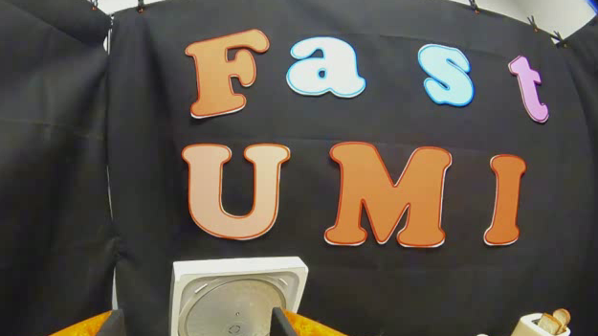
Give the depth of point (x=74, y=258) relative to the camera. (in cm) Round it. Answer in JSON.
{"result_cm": 65}
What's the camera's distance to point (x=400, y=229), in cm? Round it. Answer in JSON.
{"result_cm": 80}
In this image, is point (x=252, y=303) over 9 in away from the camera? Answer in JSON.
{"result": true}
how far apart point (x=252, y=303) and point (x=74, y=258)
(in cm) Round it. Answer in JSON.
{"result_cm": 60}
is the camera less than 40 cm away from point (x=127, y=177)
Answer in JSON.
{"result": false}
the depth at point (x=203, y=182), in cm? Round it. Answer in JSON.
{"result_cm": 83}
